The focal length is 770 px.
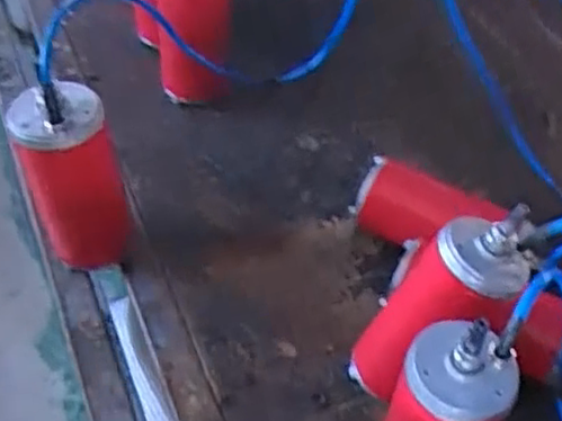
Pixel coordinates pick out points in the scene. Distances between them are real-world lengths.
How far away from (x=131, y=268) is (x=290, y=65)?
26.8cm

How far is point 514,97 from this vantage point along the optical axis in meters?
0.915

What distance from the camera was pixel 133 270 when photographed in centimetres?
73.9

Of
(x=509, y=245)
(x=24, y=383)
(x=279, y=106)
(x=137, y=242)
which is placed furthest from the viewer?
(x=24, y=383)

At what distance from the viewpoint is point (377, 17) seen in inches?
30.48

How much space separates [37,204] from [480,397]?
1.364 feet

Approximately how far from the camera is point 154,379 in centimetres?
67.3

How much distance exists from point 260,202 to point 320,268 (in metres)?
0.100

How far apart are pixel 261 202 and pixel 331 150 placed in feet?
0.344

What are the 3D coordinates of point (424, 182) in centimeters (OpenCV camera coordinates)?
(14.4, -2.8, 76.5)

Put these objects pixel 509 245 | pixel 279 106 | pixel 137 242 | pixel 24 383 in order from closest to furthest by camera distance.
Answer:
pixel 509 245
pixel 137 242
pixel 279 106
pixel 24 383

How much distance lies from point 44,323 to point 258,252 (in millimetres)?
906

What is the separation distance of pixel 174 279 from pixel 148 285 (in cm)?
2.5

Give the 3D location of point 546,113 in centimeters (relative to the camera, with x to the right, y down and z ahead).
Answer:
(33.6, -12.4, 94.5)

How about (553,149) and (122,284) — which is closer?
(122,284)

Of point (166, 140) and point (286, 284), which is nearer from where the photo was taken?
point (286, 284)

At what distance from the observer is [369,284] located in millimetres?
758

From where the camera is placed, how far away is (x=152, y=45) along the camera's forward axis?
934 mm

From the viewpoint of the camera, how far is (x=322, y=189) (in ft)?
2.683

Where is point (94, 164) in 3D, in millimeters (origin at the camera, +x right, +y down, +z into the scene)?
(-155, -38, 664)

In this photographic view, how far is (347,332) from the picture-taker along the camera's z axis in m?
0.709

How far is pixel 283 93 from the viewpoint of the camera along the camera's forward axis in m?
0.839

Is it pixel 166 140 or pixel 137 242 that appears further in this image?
pixel 166 140
